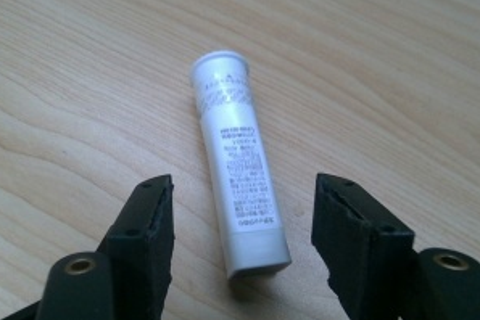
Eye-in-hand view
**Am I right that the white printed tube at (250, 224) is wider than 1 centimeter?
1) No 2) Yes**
2

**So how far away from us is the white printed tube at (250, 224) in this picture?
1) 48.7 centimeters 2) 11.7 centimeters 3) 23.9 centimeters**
2

